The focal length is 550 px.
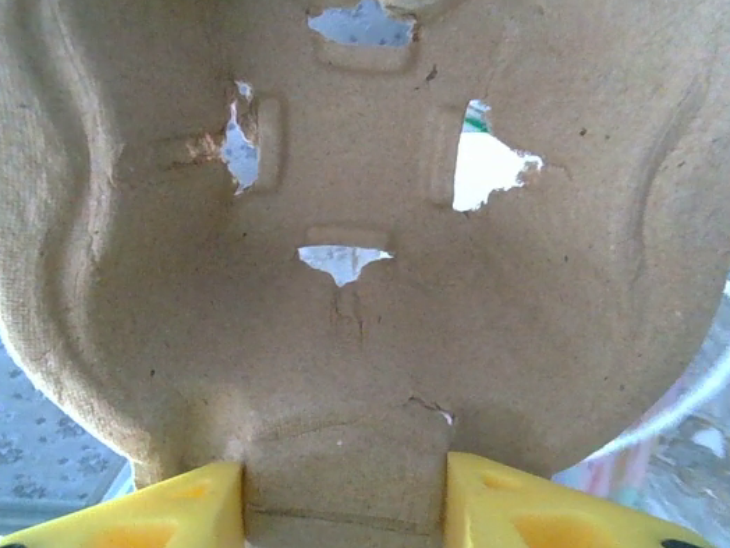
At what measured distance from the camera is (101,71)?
6.8cm

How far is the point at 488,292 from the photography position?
10.1 centimetres

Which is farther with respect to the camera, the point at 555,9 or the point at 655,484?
the point at 655,484

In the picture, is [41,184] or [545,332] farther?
[545,332]

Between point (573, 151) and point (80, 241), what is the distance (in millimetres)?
73

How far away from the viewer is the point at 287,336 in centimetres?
9.5

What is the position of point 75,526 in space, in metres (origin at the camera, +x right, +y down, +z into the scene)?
(-0.037, 0.032, 0.066)

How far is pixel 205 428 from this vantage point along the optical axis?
0.290 feet

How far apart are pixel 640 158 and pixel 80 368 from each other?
8.4 cm

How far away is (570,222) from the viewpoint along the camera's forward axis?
0.087 meters

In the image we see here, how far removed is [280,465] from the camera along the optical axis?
8.2 centimetres

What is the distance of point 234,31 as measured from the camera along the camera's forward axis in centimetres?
8.7

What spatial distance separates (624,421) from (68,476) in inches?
34.16

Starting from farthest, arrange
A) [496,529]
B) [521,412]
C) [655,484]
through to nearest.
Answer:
1. [655,484]
2. [521,412]
3. [496,529]

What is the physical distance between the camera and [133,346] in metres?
0.082

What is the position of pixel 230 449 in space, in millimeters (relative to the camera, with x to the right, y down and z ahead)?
(-22, 29, 87)
